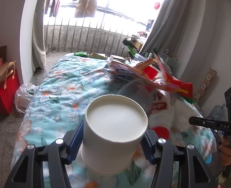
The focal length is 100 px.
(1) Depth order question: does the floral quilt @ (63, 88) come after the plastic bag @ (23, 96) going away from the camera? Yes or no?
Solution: no
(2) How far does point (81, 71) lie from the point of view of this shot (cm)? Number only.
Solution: 33
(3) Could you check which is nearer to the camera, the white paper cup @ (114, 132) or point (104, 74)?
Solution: white paper cup @ (114, 132)
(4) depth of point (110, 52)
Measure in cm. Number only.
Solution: 240
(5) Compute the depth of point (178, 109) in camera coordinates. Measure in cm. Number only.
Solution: 24
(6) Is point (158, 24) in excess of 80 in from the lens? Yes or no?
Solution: no
